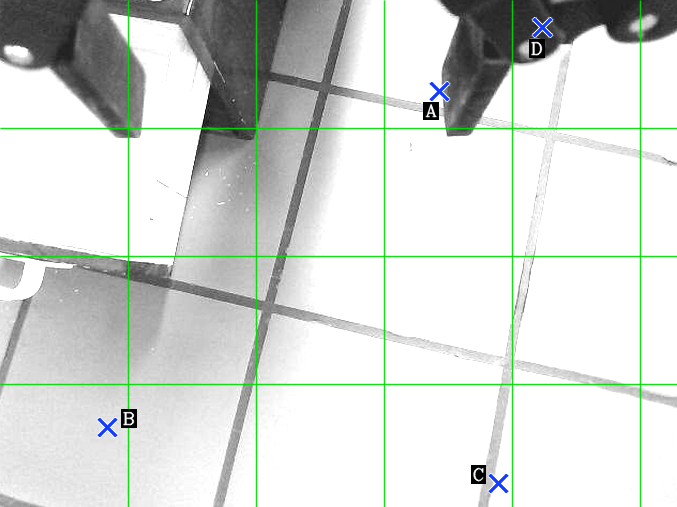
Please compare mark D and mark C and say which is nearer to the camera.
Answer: Mark D
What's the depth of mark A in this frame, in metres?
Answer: 0.522 metres
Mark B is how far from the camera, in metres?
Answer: 0.478 metres
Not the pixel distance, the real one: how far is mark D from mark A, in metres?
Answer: 0.452 metres
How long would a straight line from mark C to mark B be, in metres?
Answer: 0.373 metres
